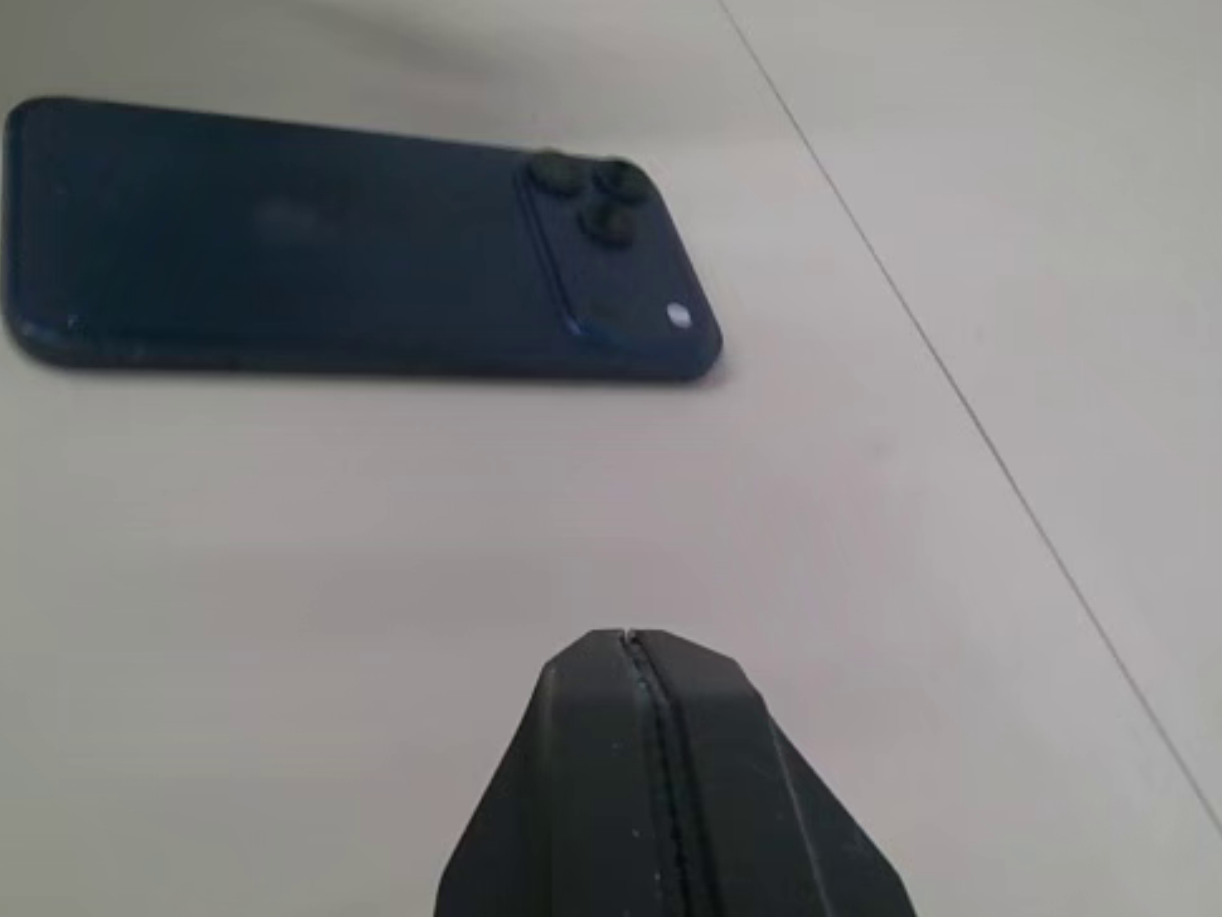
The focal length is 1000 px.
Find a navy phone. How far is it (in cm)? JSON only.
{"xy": [578, 283], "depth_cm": 23.8}
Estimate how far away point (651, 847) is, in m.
0.064
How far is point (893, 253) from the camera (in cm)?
30.5
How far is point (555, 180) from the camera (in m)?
0.252
